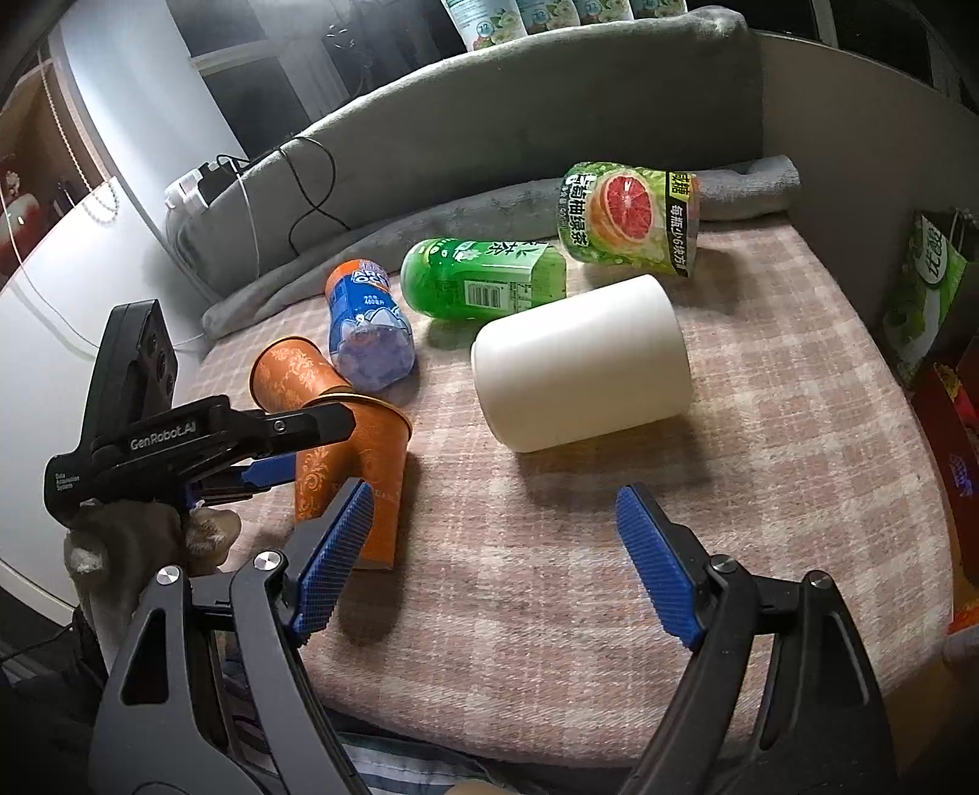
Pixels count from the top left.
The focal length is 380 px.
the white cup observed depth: 15.2 centimeters.
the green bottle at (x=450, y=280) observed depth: 25.5 centimeters.
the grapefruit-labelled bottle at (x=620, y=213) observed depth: 21.9 centimeters.
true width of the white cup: 6.6 centimeters.
